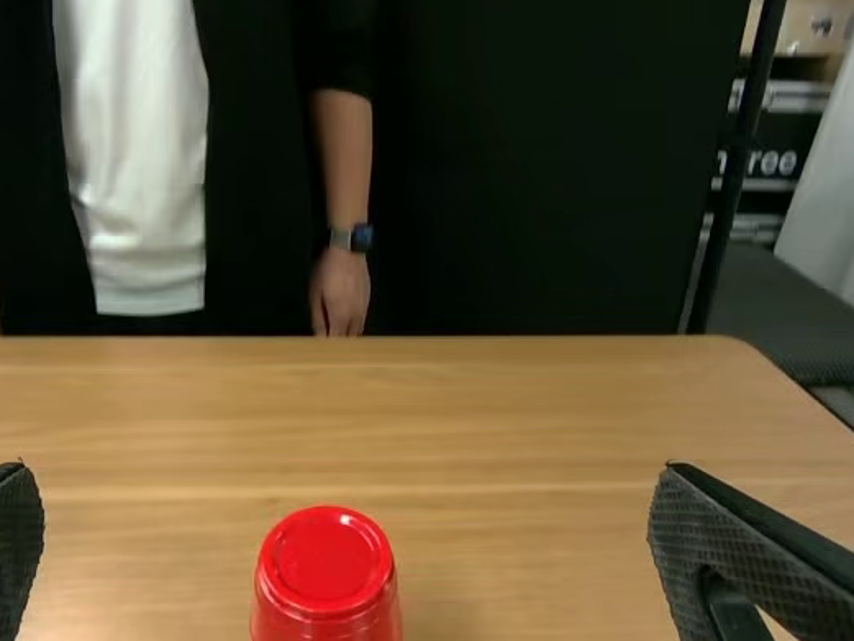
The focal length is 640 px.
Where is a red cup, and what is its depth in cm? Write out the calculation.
Location: (325, 582)
Edge pixels: (256, 581), (395, 581)
Size in pixels = 395 - 256 = 139 px
True size ≈ 6.2 cm
Depth = focal length * true size / size in pixels = 640 * 6.2 / 139 = 28.5 cm
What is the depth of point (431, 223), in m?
0.878
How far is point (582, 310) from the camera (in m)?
0.929
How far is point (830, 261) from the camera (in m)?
2.108
